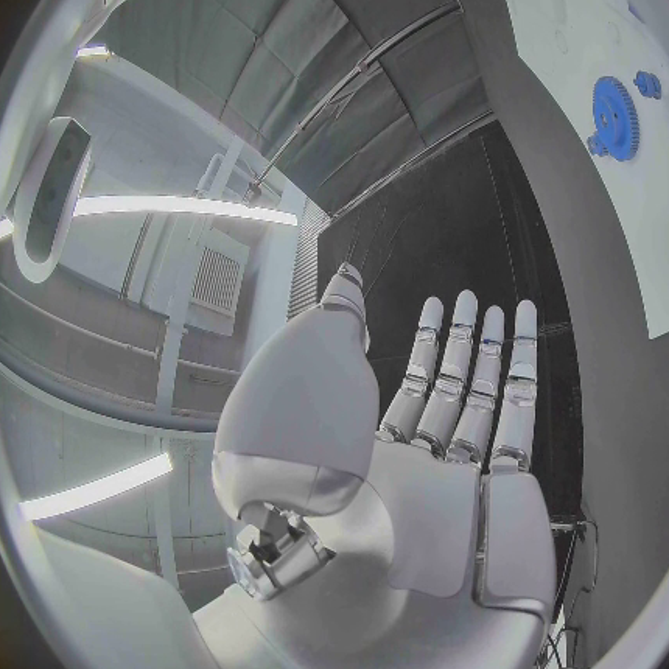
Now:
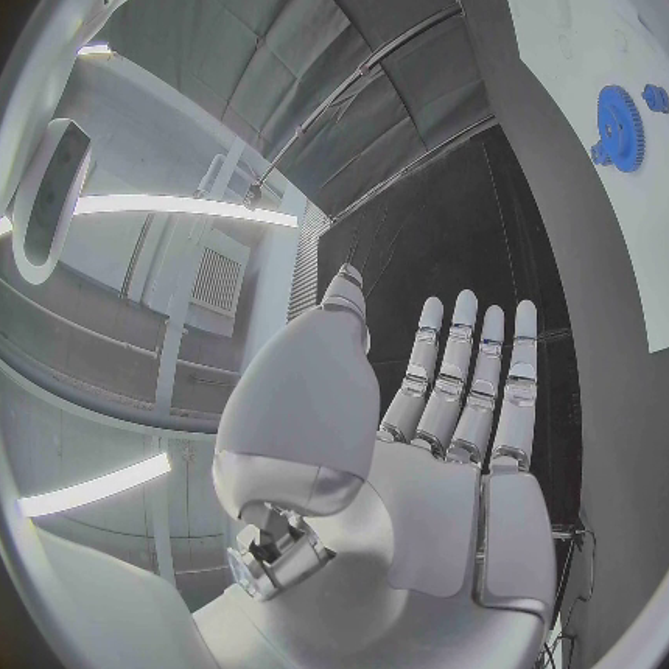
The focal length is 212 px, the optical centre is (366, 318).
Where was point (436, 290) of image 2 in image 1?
[436, 289]
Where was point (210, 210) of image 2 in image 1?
[209, 209]
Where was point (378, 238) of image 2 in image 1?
[378, 235]
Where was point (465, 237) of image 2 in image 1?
[465, 232]
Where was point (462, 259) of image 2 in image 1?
[462, 254]
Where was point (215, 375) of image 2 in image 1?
[216, 375]
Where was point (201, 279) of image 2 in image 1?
[201, 278]
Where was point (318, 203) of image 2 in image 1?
[317, 200]
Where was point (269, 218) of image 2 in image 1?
[269, 216]
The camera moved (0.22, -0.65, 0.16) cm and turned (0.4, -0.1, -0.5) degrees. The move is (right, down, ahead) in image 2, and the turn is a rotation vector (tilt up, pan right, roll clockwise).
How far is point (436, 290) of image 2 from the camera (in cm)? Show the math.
Same point in image 1: (436, 289)
Lens distortion: small
Without the rotation = (436, 289) rotated by (-0.4, 0.1, 0.5) degrees = (437, 291)
Shift in x = 437 - 436 = 1 px, too small to triangulate
Depth by eye: about 80.9 cm
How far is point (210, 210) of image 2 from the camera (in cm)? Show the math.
Same point in image 1: (209, 209)
Lens distortion: too large to triangulate
Depth by eye: about 120.3 cm
